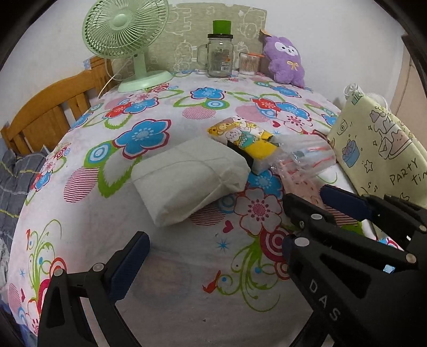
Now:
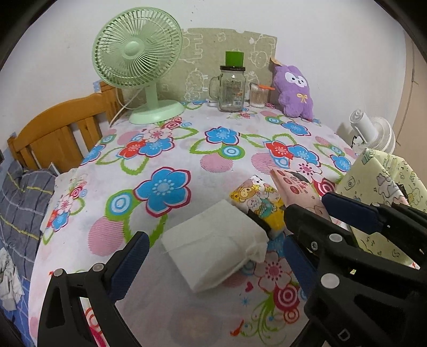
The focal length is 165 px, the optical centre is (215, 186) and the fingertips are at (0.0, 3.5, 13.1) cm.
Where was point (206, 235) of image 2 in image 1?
[176, 162]
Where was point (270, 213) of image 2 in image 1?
[251, 143]
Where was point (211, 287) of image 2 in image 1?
[179, 221]
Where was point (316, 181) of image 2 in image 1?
[305, 131]
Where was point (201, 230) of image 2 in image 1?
[171, 158]
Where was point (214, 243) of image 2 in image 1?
[184, 167]
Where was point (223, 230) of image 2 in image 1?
[196, 156]
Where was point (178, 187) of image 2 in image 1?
[157, 132]
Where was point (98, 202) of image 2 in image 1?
[78, 156]
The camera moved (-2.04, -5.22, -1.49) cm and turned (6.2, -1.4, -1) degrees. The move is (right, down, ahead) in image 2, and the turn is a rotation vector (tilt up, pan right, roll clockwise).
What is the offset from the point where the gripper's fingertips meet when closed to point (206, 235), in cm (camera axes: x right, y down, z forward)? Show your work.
Match in image 1: (176, 162)
Lens distortion: small
Without the rotation = (176, 162) rotated by (-6.2, 1.4, 1) degrees = (181, 179)
Disparity in y = 179 - 235 = -56 px
Pixels from centre = 179 - 186 = -7 px
Depth = (focal length * move down - pixels from centre * move ahead) / disparity = (165 * (-5.22) - (-7) * (-1.49)) / (-56) = (-861.3 - 10.43) / (-56) = -871.73 / (-56) = 15.6 cm
Right of the camera ≈ -0.9 cm
Down from the camera ≈ 4.8 cm
Offset = (right, down, depth) - fingertips = (-0.9, 4.8, 15.6) - (0.0, 3.5, 13.1) = (-0.9, 1.3, 2.5) cm
Between the fingers? no
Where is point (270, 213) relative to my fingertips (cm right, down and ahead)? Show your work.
Match in image 1: (251, 143)
Lens distortion: small
Without the rotation = (251, 143) rotated by (-6.2, 1.4, 1) degrees = (255, 162)
Disparity in y = 162 - 213 = -51 px
Pixels from centre = 162 - 186 = -24 px
Depth = (focal length * move down - pixels from centre * move ahead) / disparity = (165 * (-5.22) - (-24) * (-1.49)) / (-51) = (-861.3 - 35.76) / (-51) = -897.06 / (-51) = 17.6 cm
Right of the camera ≈ 6.2 cm
Down from the camera ≈ 3.0 cm
Offset = (right, down, depth) - fingertips = (6.2, 3.0, 17.6) - (0.0, 3.5, 13.1) = (6.2, -0.5, 4.5) cm
Between the fingers? no
